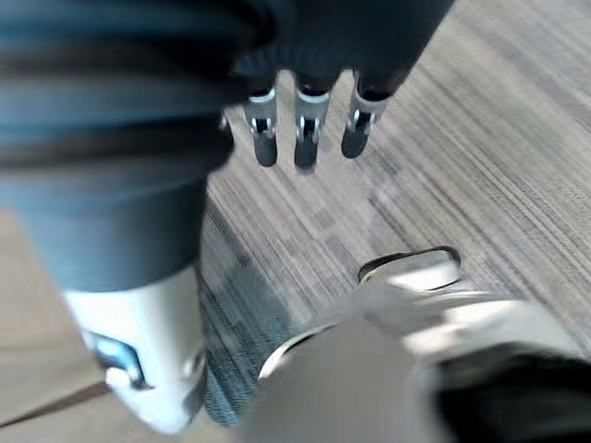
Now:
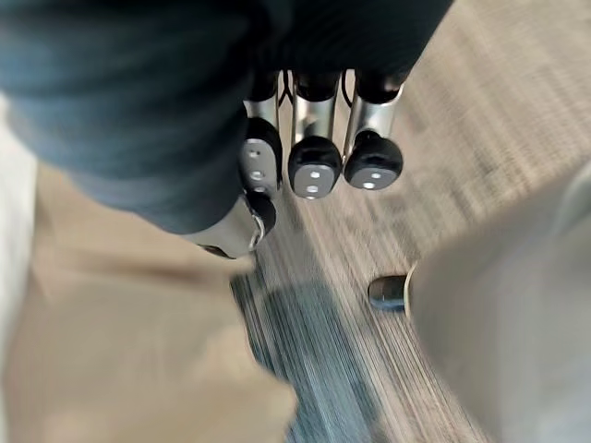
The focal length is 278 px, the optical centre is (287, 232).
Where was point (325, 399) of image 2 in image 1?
hidden
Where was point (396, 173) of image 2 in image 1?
moved
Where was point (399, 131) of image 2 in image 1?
hidden
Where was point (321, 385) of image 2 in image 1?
hidden
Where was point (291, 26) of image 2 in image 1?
on the gripper
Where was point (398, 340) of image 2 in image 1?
hidden
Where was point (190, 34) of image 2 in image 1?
on the gripper
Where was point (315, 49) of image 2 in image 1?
on the gripper
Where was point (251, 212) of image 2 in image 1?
on the gripper
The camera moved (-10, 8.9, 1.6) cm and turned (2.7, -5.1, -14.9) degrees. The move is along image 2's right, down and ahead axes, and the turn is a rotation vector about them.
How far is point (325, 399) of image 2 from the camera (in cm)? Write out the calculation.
Match in image 1: hidden, so can't triangulate
Estimated depth ≈ 54.1 cm
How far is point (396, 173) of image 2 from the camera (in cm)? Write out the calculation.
Match in image 1: it moved, so can't triangulate
Estimated depth ≈ 10.9 cm
